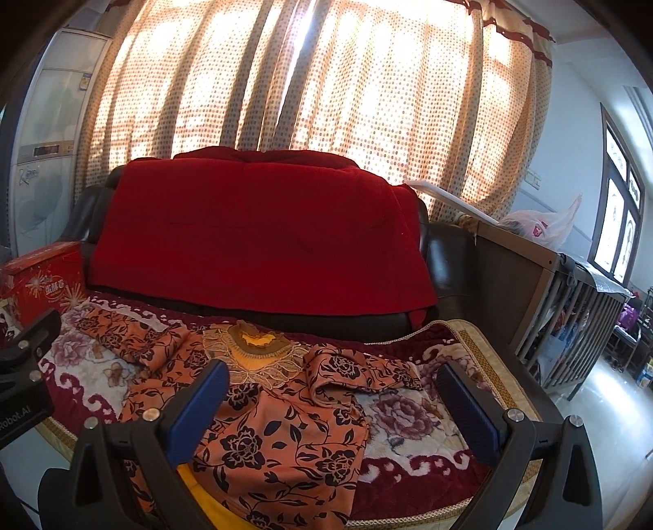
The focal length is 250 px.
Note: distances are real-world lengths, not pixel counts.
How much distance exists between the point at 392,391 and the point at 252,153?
2.812 ft

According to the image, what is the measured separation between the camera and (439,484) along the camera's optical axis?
311 millimetres

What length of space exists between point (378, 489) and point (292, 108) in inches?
43.58

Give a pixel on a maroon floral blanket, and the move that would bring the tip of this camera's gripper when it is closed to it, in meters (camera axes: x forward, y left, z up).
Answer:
(408,416), offset (0.329, -0.161, -0.235)

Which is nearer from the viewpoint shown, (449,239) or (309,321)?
(309,321)

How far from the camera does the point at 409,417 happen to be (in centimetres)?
45.8

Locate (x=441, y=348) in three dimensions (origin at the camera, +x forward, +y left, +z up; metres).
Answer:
(0.627, -0.301, -0.170)

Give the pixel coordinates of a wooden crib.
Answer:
[563,310]

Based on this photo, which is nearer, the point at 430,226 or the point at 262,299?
the point at 262,299

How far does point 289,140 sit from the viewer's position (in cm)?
81.2

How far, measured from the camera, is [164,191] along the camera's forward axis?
0.61 meters

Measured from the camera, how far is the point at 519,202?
3.461ft

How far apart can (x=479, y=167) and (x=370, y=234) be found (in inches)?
32.71

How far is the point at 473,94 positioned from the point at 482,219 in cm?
62.6

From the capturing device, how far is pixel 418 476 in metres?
0.33

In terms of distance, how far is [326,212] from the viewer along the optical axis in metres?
0.66

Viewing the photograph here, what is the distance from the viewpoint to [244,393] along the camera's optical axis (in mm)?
362

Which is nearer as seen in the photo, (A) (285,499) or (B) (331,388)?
(A) (285,499)

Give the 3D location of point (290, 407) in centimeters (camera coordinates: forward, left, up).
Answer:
(36.7, 6.4, -19.3)
